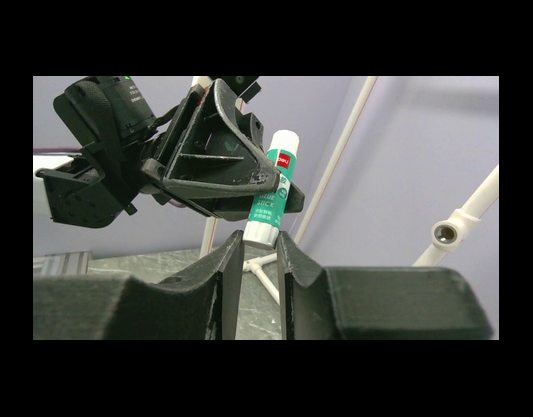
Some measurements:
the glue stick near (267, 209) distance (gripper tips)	24 millimeters
